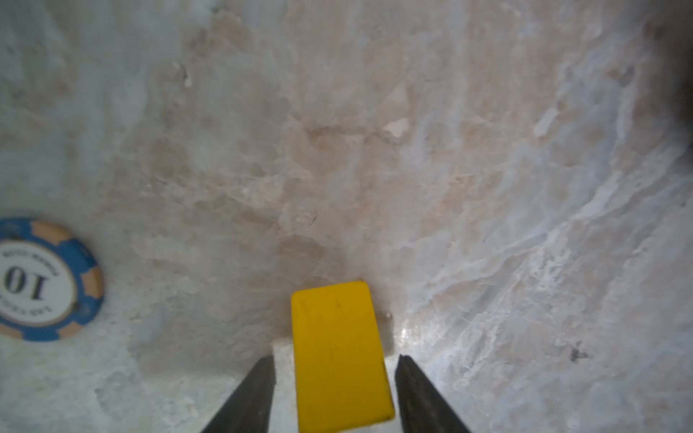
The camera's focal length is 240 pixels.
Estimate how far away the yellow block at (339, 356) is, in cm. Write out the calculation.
Actual size ≈ 2.9 cm
Edges: (295, 364), (382, 350)
Size in the image = √((382 − 295)² + (364 − 350)²) = 88 px
Depth = focal length × actual size ÷ size in the image = 240 × 2.9 ÷ 88 = 7.9 cm
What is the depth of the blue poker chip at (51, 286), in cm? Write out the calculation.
Actual size ≈ 3.9 cm
Edges: (51, 223), (51, 340)
Size in the image = 340 − 223 = 117 px
Depth = focal length × actual size ÷ size in the image = 240 × 3.9 ÷ 117 = 8.0 cm
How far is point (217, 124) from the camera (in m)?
0.075
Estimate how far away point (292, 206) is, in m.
0.084
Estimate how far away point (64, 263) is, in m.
0.078
